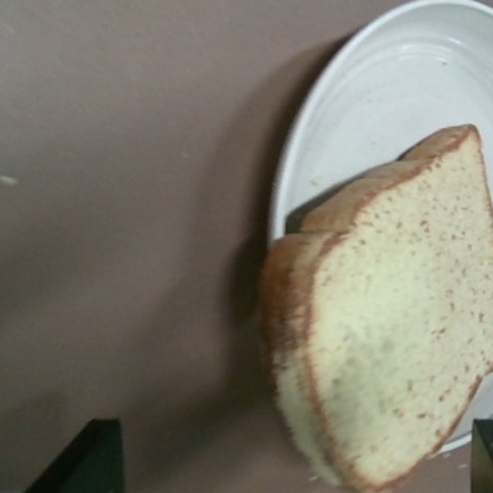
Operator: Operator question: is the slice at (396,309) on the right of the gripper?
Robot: Yes.
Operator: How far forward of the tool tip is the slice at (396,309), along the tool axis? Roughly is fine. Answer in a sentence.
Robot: The gripper's remaining advance to be level with the slice at (396,309) is 6 cm.
